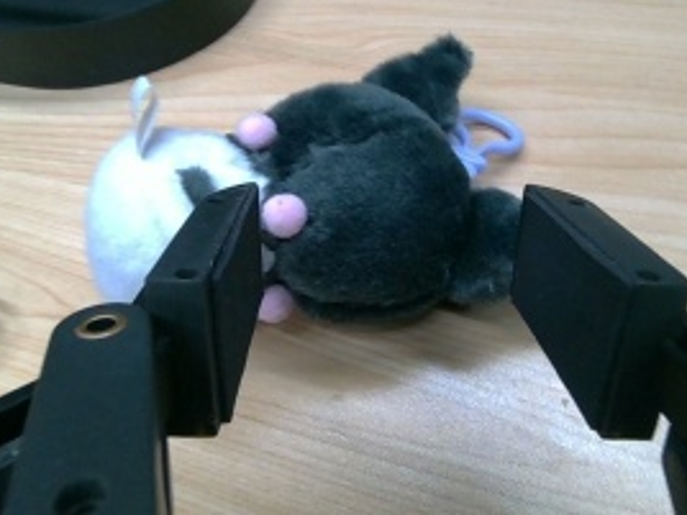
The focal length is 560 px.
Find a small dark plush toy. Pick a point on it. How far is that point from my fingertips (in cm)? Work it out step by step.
Where the fingertips would meet: pixel (386, 250), depth ≈ 11.2 cm
Small dark plush toy: pixel (390, 239), depth ≈ 12.8 cm
Forward = object depth - fingertip depth = 12.8 - 11.2 = 1.6 cm
Right of the fingertips ≈ 0.2 cm
Down from the fingertips ≈ -0.1 cm
Total distance = √(forward² + right² + down²) = √(1.6² + 0.2² + (-0.1)²) = 1.6 cm
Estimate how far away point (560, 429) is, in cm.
13.5
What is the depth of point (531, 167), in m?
0.192
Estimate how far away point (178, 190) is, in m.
0.120
